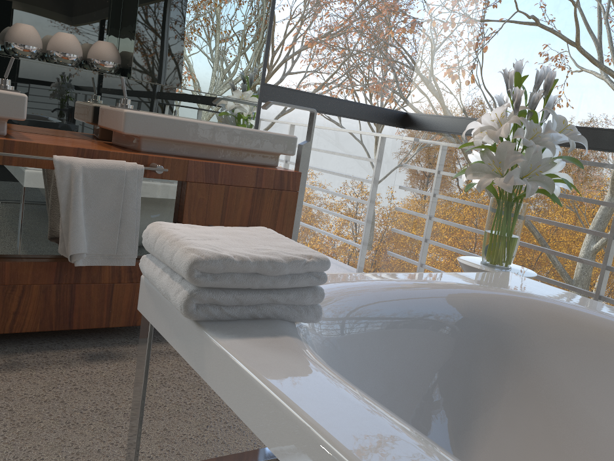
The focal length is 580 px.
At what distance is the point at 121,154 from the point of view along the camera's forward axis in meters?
2.06

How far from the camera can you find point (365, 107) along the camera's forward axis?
3200mm

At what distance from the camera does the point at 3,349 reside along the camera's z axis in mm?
1986

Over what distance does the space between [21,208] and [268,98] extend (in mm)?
1318

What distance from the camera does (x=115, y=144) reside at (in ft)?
7.76

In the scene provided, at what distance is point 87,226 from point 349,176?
6.81m

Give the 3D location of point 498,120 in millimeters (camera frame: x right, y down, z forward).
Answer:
(706, -404, 2133)

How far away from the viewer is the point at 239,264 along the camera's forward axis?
1063mm

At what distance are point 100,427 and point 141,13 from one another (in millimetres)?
1657

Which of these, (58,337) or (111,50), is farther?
(111,50)

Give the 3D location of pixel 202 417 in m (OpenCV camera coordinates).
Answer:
(-0.31, 0.56, 1.73)

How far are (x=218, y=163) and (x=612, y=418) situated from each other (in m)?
1.56

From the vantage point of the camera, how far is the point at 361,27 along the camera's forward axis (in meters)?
14.9

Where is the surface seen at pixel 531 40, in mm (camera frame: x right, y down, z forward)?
(1870, -1581, 4824)

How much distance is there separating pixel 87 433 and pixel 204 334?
2.51 feet

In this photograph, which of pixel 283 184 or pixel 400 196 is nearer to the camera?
pixel 283 184

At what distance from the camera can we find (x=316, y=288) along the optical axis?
1179mm

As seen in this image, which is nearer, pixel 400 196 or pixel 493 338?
pixel 493 338

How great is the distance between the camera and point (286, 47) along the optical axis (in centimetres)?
1400

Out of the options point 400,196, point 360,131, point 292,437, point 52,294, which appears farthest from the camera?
point 360,131

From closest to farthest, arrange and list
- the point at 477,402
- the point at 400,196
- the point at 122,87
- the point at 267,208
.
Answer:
the point at 477,402, the point at 122,87, the point at 267,208, the point at 400,196

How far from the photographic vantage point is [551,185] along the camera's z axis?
208 centimetres

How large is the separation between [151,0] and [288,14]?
3.06 m
